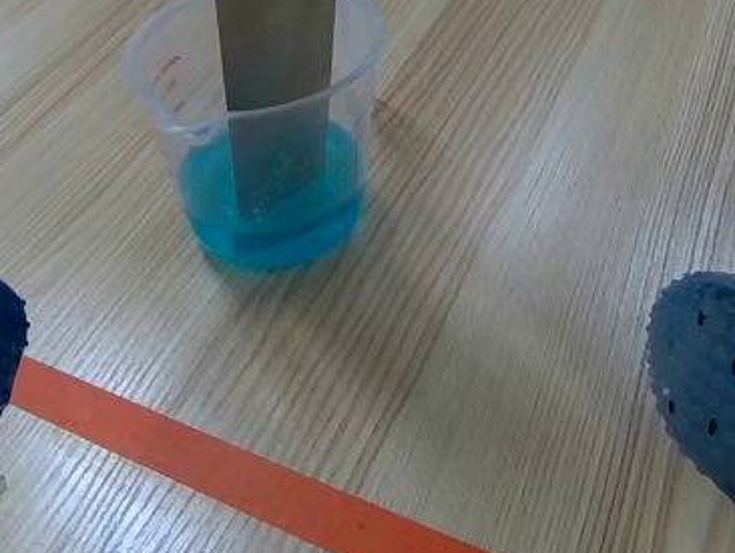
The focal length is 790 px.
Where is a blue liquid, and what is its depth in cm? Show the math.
Location: (306, 220)
Edges: (185, 206), (361, 190)
Apparent size = √((361 − 185)² + (206 − 190)²) = 177 px
True size ≈ 6.8 cm
Distance from the camera = focal length × true size ÷ apparent size = 790 × 6.8 ÷ 177 = 30.4 cm
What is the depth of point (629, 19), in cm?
41.5
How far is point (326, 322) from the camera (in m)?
0.30
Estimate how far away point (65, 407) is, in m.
0.29
